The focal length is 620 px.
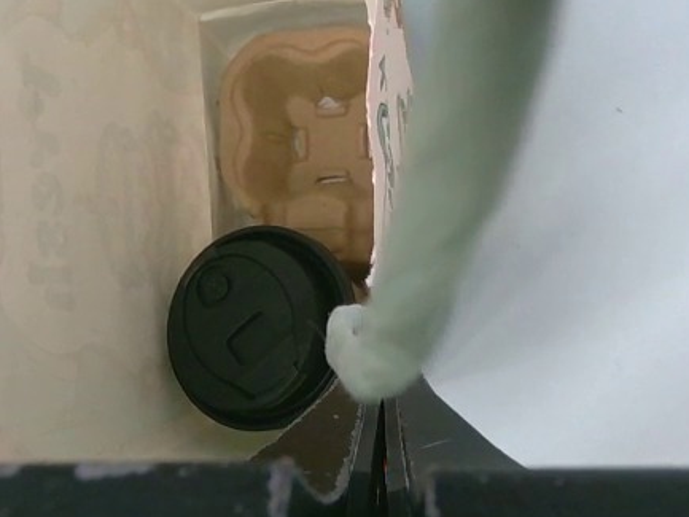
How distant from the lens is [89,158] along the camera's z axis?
0.278 m

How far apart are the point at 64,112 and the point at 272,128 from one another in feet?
0.406

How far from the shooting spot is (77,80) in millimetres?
273

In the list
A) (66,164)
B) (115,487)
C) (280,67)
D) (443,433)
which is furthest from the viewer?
(280,67)

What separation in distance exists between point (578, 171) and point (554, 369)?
120mm

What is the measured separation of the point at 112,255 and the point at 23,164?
5.5 cm

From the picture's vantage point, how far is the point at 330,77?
353 millimetres

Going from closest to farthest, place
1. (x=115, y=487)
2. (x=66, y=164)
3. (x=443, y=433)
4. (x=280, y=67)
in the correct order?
(x=115, y=487), (x=443, y=433), (x=66, y=164), (x=280, y=67)

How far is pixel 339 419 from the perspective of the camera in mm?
95

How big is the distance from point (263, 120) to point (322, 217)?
6.5cm

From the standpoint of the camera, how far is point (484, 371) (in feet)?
1.198

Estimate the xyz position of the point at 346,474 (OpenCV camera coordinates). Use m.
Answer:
(0.000, 0.025, 0.073)

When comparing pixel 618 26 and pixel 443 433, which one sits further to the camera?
pixel 618 26

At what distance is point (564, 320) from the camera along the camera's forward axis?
0.363 m

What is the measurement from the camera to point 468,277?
0.370m

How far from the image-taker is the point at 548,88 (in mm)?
376

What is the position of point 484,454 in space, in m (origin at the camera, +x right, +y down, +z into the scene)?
(0.018, 0.026, 0.081)

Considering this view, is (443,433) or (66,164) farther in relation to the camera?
(66,164)

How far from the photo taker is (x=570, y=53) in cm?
37.8

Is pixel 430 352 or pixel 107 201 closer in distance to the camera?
pixel 107 201

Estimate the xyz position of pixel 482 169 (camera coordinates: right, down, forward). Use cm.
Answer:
(8.3, -5.5, 37.4)

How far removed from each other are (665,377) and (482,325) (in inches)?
4.44

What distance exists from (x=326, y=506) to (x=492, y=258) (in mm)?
339
